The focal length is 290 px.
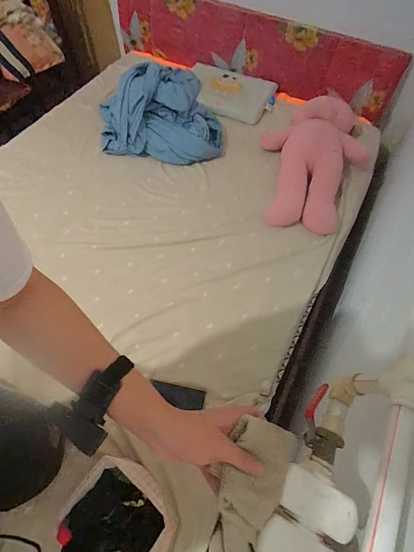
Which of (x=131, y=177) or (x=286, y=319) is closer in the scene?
(x=286, y=319)

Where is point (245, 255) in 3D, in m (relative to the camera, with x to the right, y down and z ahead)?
(0.139, -0.075, 1.065)

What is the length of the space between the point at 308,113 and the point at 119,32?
4.968 feet

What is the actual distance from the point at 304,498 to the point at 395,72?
61.71 inches

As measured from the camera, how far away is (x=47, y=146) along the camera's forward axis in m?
1.400

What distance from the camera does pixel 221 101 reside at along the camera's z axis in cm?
150.6

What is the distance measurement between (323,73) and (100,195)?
1.187 m

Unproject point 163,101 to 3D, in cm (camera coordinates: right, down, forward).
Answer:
(-19.3, -76.7, 129.7)

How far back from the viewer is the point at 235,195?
1.285 metres

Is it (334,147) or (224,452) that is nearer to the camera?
(224,452)

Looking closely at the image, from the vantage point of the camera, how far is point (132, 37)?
1884 millimetres

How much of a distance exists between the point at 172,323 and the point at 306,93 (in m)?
1.435

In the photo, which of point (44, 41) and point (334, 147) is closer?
point (334, 147)

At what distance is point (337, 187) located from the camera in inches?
46.81

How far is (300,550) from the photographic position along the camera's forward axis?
1.100 ft

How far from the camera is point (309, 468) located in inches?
15.09

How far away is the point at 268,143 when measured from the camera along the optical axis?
138.5cm

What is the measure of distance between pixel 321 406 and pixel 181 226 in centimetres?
86.8

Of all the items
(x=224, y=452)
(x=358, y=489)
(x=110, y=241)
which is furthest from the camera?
(x=110, y=241)

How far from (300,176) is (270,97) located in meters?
0.479

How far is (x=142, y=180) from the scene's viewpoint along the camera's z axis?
1.281 meters

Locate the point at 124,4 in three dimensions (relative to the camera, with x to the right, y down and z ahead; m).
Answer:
(-0.515, -1.683, 1.833)

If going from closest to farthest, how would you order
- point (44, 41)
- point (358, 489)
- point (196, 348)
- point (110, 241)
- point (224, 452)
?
point (224, 452) → point (358, 489) → point (196, 348) → point (110, 241) → point (44, 41)
